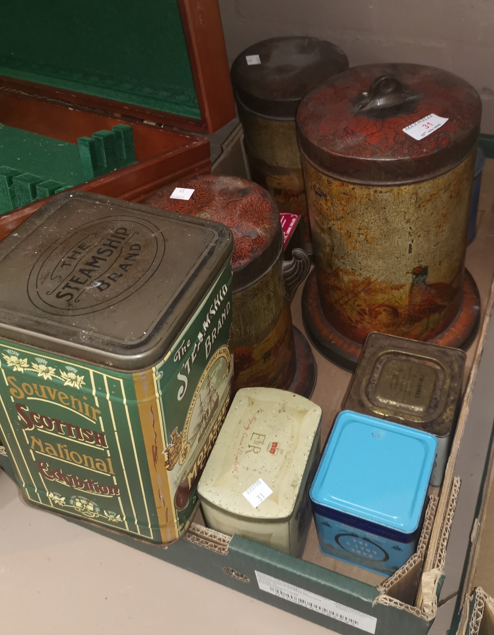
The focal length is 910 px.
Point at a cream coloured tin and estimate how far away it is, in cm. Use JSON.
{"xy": [263, 468], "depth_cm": 69.5}
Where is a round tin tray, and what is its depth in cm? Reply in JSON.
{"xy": [353, 349], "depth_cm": 91.4}
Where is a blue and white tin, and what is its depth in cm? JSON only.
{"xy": [372, 491], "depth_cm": 69.0}
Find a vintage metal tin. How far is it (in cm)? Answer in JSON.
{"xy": [388, 201], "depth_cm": 76.9}
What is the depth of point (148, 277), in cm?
61.3
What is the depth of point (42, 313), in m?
0.592
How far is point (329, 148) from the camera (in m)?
0.762
